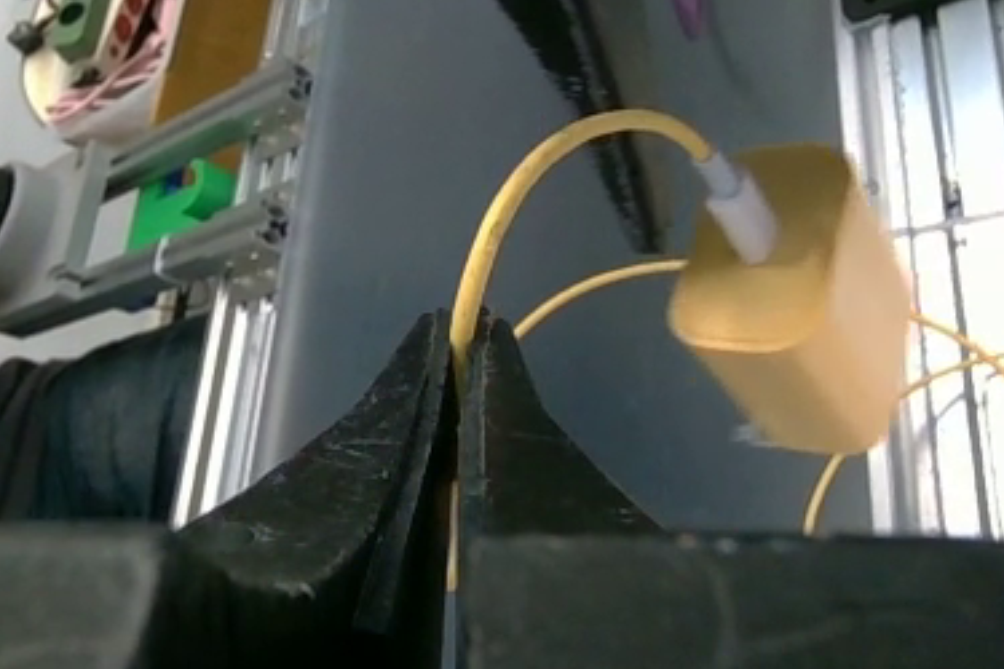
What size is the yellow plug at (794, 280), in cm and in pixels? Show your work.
Real size ≈ 5.6 cm
Edge pixels: (775, 442), (810, 144)
Size in the image = √((810 − 775)² + (442 − 144)²) = 300 px
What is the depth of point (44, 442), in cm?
99.5
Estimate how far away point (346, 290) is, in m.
0.695
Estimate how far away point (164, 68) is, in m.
1.184
